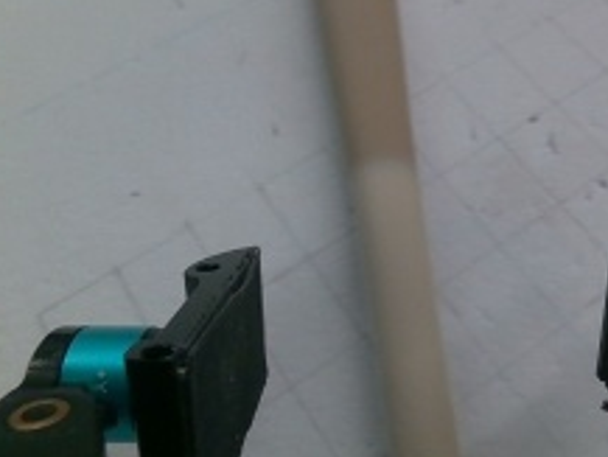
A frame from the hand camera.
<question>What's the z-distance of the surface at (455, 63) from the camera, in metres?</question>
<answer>approx. 0.168 m</answer>
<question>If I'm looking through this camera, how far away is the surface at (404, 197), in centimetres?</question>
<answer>approx. 15.1 cm</answer>
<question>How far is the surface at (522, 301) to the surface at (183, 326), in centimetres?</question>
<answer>approx. 8.6 cm</answer>
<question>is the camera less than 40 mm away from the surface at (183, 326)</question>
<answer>no</answer>
